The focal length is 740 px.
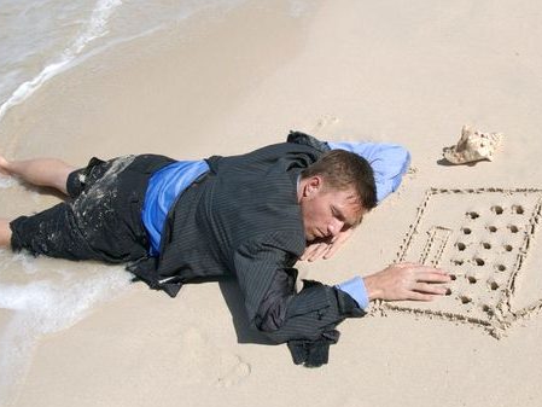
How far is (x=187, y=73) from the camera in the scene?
204 inches

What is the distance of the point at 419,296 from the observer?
3.14 m

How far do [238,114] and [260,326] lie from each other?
6.36ft

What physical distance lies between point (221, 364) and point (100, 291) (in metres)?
0.87

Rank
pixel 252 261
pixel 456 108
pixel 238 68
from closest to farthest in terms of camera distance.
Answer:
pixel 252 261
pixel 456 108
pixel 238 68

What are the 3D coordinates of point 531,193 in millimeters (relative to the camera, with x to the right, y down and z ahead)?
(1247, -46, 3476)

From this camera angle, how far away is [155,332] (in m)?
3.43

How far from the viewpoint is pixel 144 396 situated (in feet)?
10.4

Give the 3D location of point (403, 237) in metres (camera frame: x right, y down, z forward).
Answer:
(0.64, 0.16, 3.52)

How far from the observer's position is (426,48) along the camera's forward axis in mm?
4730

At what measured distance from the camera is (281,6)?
18.7 ft

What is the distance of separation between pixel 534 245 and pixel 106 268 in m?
2.12

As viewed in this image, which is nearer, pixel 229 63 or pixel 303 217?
pixel 303 217

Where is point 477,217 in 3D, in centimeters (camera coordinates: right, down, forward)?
(98, 7, 347)

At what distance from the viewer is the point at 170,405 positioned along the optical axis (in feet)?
10.1

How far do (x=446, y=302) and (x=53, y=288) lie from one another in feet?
6.51

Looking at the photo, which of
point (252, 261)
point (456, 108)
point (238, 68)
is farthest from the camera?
point (238, 68)

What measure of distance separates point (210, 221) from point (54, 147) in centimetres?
192

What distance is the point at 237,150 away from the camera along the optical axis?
14.4 ft

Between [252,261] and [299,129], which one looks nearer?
[252,261]

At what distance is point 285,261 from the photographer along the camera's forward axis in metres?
3.28

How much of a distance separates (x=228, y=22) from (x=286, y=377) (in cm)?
335

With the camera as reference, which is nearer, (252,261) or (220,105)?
(252,261)
